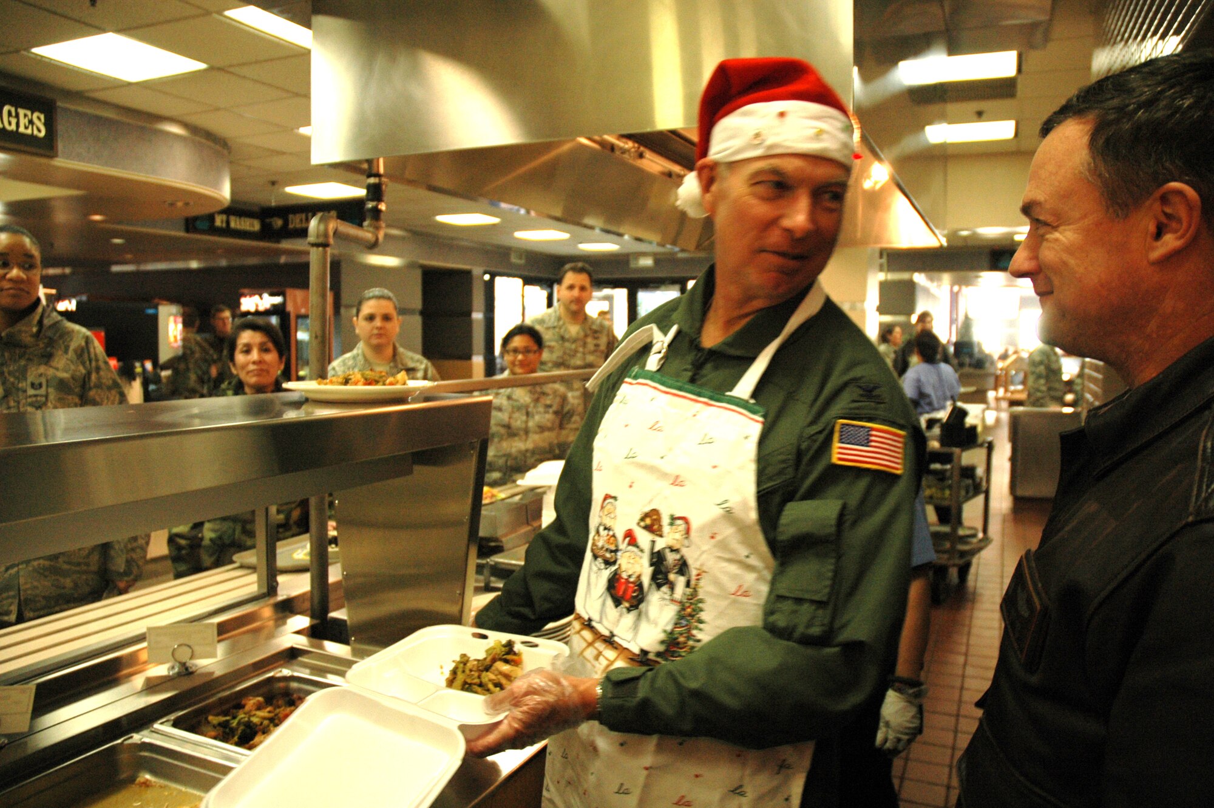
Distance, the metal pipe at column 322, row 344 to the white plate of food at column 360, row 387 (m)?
0.34 metres.

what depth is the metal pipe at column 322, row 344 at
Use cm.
195 centimetres.

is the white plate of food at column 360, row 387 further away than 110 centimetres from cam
Yes.

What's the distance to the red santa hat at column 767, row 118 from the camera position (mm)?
1327 millimetres.

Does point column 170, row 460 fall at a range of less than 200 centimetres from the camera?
Yes.

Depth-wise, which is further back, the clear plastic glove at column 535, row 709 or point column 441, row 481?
Point column 441, row 481.

